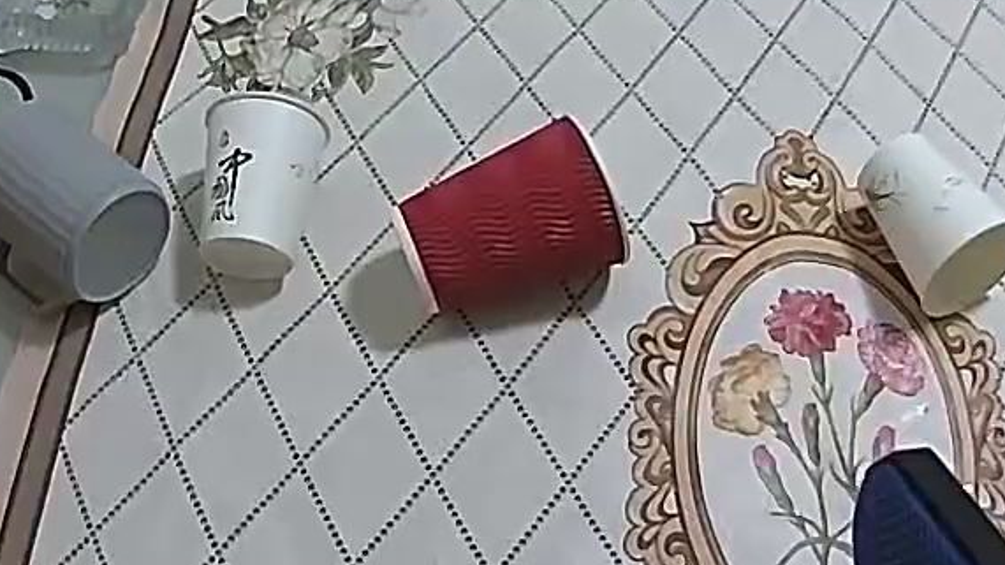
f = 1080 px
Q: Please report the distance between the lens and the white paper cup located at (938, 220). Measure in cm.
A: Approx. 52.7 cm
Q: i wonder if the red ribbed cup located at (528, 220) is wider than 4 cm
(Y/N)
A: Y
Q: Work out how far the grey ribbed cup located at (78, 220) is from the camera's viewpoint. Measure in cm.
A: Approx. 55.1 cm
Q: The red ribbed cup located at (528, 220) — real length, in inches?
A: Approx. 4.3 in
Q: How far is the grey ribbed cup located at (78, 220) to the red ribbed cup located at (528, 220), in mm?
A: Approx. 234 mm
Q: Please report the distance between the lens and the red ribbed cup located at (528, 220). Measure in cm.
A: Approx. 54.1 cm
